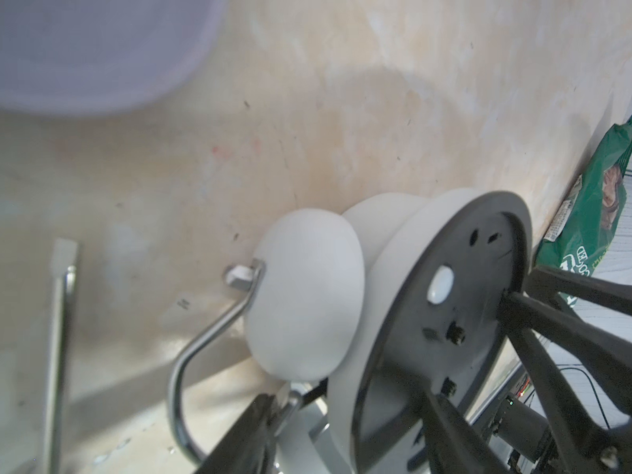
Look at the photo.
How far is the surface at (x=490, y=126) located from the surface at (x=446, y=451)? Answer: Just about 6.8 inches.
Answer this for the image: the surface at (x=446, y=451) closer to the camera than the surface at (x=370, y=82)? Return a boolean. Answer: true
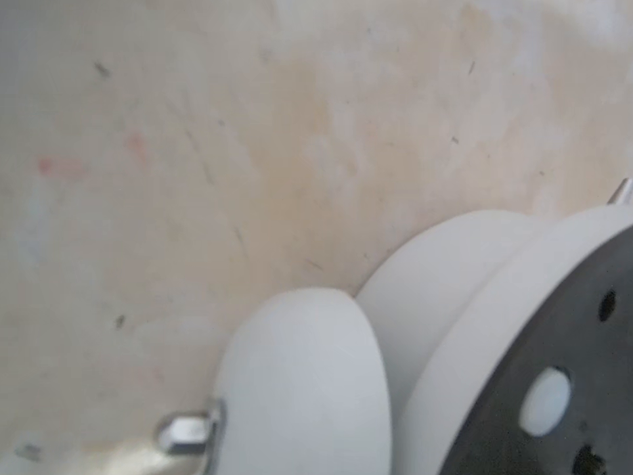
How far is the surface at (x=317, y=233) located from the surface at (x=195, y=253)? Answer: Just about 1.0 inches.
Answer this for the image: the surface at (x=471, y=79) closer to the camera than the surface at (x=15, y=301)? Return a boolean. Answer: false
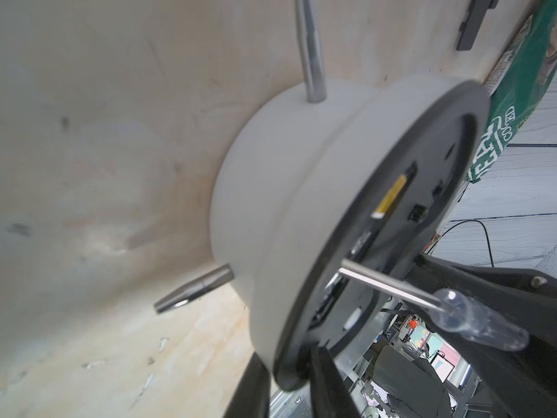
How far is the surface at (x=402, y=45) located from the surface at (x=162, y=129)? Answer: Just about 4.9 inches.
Answer this for the image: the surface at (x=236, y=60) closer to the camera than the surface at (x=534, y=158)? Return a boolean. Answer: true
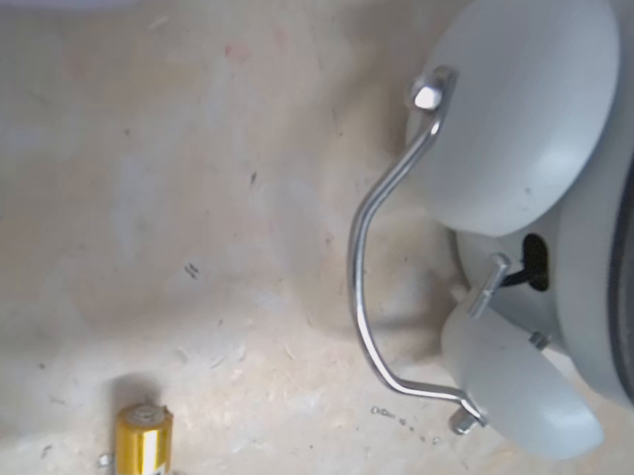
How far is the surface at (x=75, y=254) located from the surface at (x=189, y=351)? Answer: Just about 1.4 inches.
